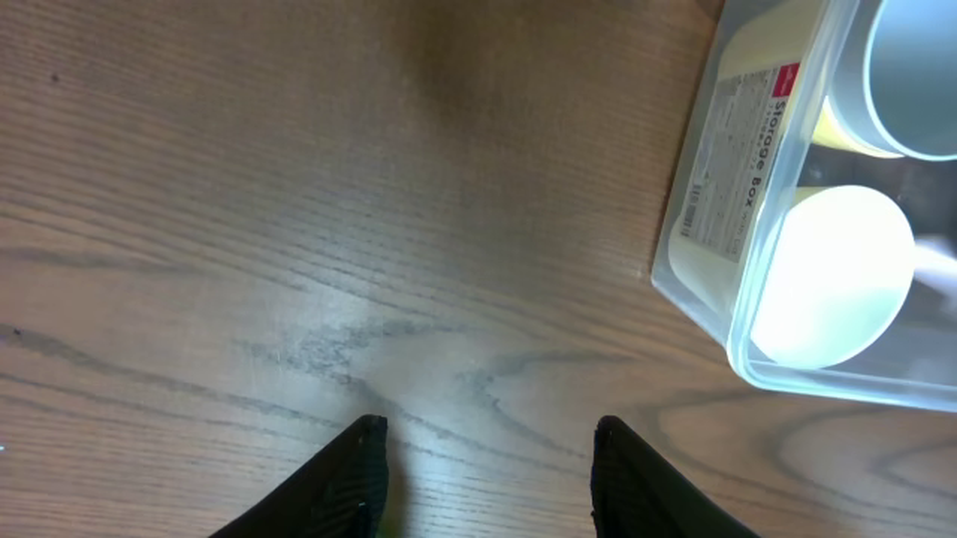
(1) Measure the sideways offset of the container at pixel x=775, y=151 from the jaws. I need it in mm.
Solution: 110 mm right
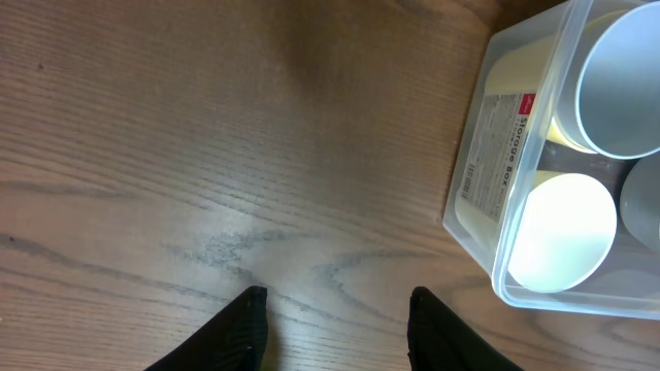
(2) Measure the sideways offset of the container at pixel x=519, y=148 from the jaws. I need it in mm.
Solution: 105 mm right
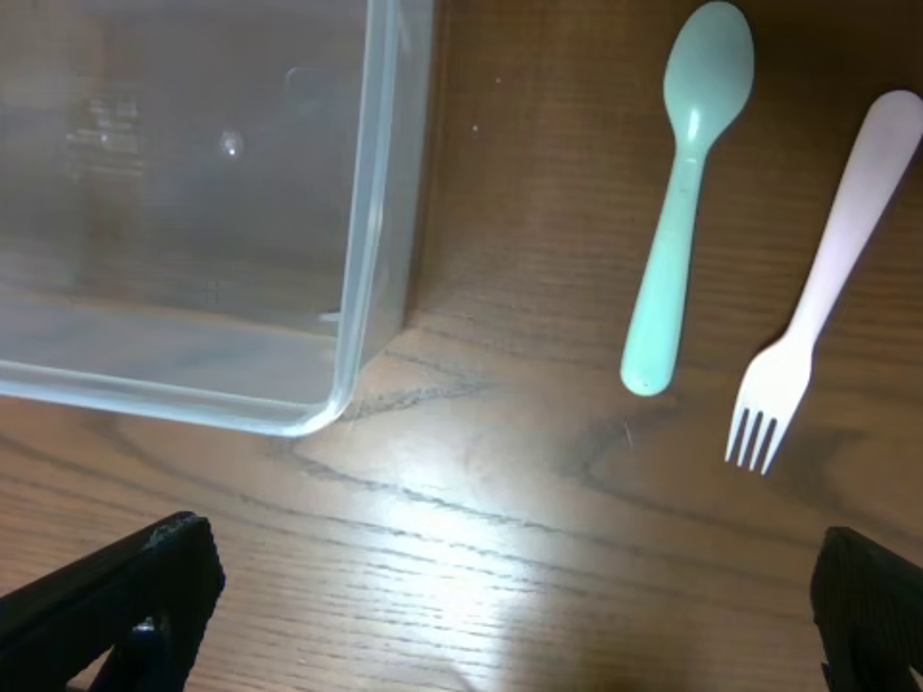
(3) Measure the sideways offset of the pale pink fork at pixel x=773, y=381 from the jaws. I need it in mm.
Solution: 111 mm right
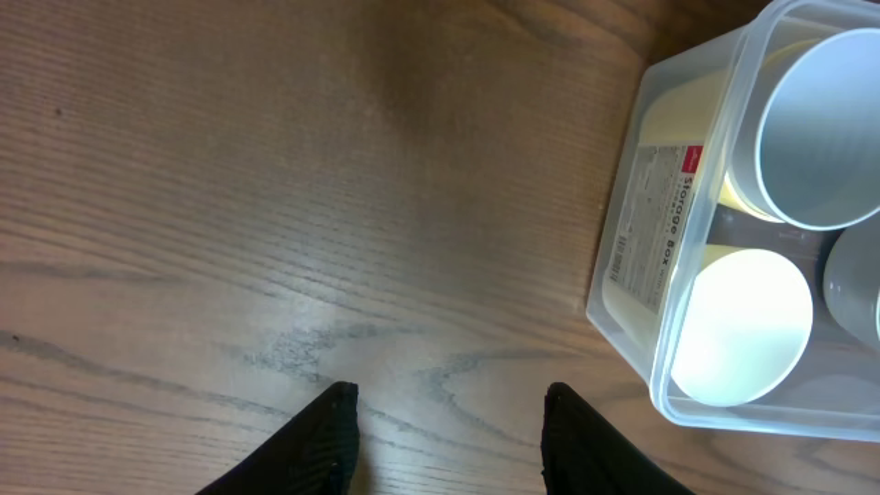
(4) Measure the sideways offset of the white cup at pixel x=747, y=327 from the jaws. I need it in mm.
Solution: 143 mm right
